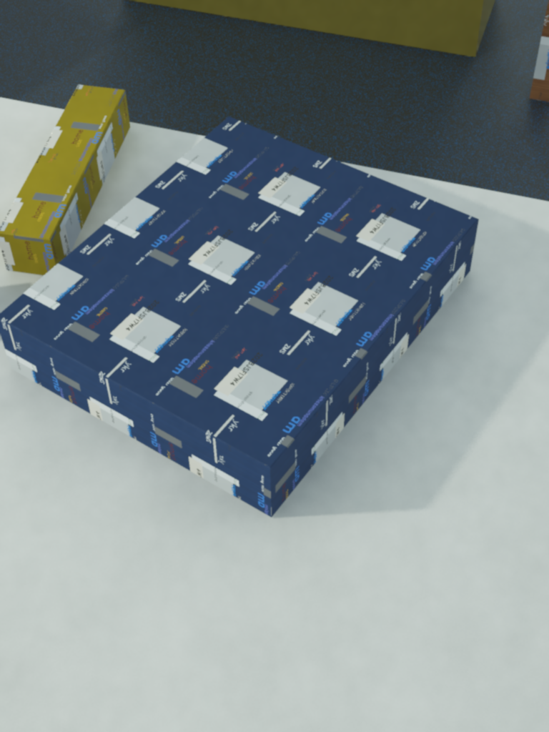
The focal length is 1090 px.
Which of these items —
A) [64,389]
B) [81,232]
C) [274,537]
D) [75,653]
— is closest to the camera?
[75,653]

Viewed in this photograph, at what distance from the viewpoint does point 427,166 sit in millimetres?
2214

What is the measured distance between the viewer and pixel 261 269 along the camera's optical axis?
0.762 metres

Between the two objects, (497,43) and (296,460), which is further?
(497,43)

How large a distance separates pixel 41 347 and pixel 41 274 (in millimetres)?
128

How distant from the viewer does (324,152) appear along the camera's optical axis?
2248 millimetres

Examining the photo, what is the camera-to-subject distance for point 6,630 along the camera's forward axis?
643 millimetres

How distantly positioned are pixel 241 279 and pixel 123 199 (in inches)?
7.45

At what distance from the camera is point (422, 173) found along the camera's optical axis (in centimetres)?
220.1

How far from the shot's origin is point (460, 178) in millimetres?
2189

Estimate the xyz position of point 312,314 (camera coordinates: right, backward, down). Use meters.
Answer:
(0.026, -0.733, -0.035)

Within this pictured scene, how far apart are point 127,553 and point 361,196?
0.319 m

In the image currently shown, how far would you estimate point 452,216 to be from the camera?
0.796 meters

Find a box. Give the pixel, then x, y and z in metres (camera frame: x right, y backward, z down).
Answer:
(65,181), at (-0.163, -0.850, -0.144)

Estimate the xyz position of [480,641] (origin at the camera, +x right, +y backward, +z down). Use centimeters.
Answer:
(12.0, -63.4, 16.0)

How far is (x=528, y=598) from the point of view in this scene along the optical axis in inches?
25.67

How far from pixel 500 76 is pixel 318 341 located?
1.871 metres

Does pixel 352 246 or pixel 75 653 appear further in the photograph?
pixel 352 246
